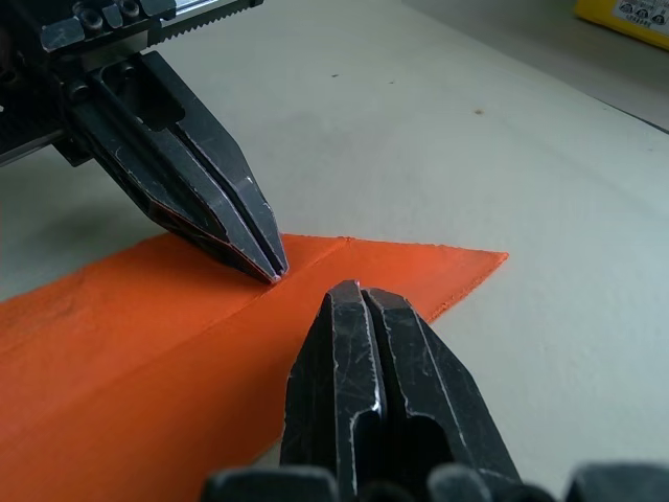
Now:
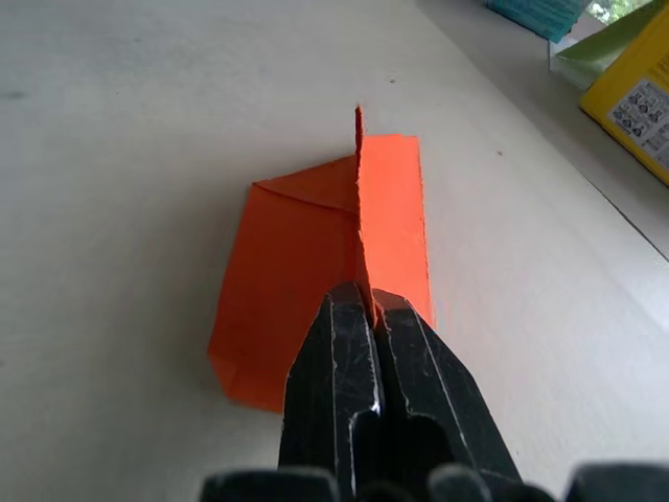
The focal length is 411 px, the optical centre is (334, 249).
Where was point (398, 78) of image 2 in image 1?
[342, 69]
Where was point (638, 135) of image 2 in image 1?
[661, 23]
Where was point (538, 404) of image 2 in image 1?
hidden
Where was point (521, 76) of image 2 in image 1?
[494, 10]
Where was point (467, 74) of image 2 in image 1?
[426, 32]
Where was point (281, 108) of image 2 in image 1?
hidden
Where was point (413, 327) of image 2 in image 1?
on the gripper
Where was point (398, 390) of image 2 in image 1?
on the gripper
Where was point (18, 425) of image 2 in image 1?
out of view
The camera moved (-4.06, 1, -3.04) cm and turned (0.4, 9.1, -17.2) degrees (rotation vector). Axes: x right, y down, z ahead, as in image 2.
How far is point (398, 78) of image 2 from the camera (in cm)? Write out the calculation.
In image 1: (342, 69)
Lens distortion: small
Corrected for the turn = (342, 69) rotated by (-0.4, -9.1, 17.2) degrees = (330, 73)
Parallax in x = 330 − 398 = -68 px
Pixels from centre = 330 − 334 = -4 px
Depth = (focal length × move right − pixels from centre × move ahead) ÷ parallax = (411 × (-4.06) − (-4) × (-3.04)) ÷ (-68) = (-1668.66 − 12.16) ÷ (-68) = -1680.82 ÷ (-68) = 24.7 cm
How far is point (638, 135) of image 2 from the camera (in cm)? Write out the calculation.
In image 1: (661, 23)
Lens distortion: small
Corrected for the turn = (661, 23) rotated by (-0.4, -9.1, 17.2) degrees = (609, 137)
Parallax in x = 609 − 638 = -29 px
Pixels from centre = 609 − 334 = 275 px
Depth = (focal length × move right − pixels from centre × move ahead) ÷ parallax = (411 × (-4.06) − 275 × (-3.04)) ÷ (-29) = (-1668.66 − (-836)) ÷ (-29) = -832.66 ÷ (-29) = 28.7 cm
